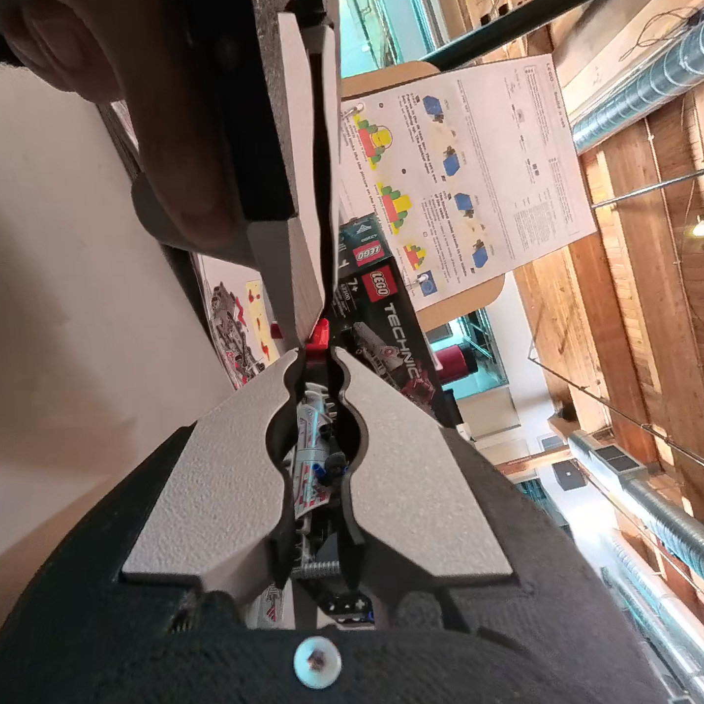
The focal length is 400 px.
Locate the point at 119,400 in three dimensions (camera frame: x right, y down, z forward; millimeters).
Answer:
(-102, 22, 161)

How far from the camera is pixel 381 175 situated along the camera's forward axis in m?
0.553

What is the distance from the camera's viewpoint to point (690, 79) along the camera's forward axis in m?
2.484

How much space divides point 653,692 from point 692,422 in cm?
567.9

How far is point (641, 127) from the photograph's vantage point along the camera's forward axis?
402.1 cm

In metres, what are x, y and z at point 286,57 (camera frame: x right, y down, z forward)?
(-0.016, -0.064, 0.093)

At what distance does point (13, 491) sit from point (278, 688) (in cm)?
11.1

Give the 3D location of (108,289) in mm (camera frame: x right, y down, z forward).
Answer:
(-118, -29, 183)

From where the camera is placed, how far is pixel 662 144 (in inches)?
155.00

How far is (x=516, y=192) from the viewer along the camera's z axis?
2.104ft

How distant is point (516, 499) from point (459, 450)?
0.050 feet

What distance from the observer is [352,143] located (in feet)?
1.759

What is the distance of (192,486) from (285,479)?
18 millimetres

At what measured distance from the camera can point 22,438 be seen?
0.376ft

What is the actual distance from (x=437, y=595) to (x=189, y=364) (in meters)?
0.203

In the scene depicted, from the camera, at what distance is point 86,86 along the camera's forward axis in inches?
4.50

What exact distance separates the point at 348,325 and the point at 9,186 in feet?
1.037

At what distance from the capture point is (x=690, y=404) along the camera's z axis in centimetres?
443.8
